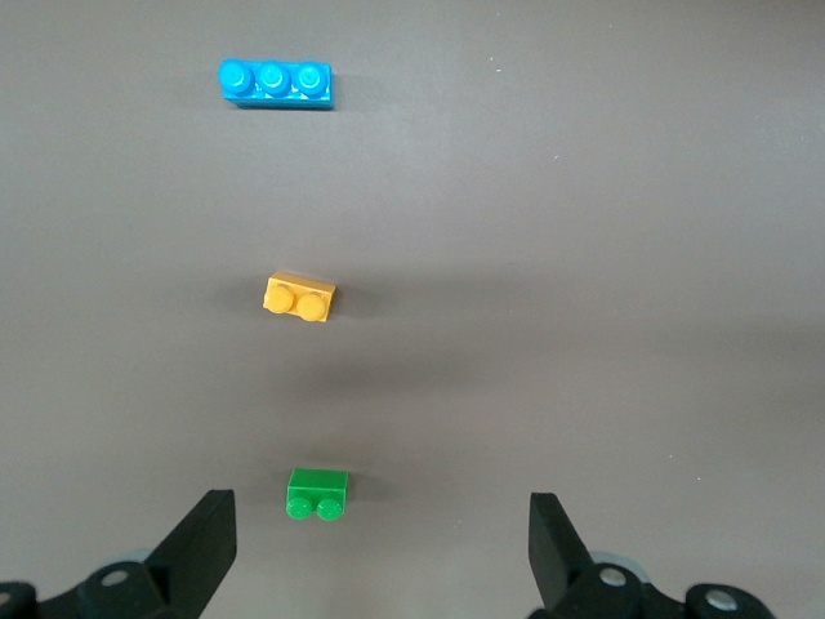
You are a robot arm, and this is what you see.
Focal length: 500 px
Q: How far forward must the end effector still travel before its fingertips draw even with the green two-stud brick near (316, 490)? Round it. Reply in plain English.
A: About 14 inches along the axis.
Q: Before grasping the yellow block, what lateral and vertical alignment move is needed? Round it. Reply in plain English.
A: About 4 inches left and 2 inches up.
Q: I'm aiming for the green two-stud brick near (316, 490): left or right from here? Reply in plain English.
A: Hmm, left.
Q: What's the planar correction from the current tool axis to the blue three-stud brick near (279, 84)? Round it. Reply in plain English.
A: Roughly 4 inches left and 9 inches up.
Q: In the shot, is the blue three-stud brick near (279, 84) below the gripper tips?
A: No.
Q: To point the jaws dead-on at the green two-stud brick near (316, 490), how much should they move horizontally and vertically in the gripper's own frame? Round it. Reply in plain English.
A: Shift 4 inches left and 6 inches down.
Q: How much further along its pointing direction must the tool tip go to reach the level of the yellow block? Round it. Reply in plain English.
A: 12 inches more.
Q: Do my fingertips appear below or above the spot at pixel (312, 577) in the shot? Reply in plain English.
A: The fingertips appear above the spot at pixel (312, 577) in the shot.
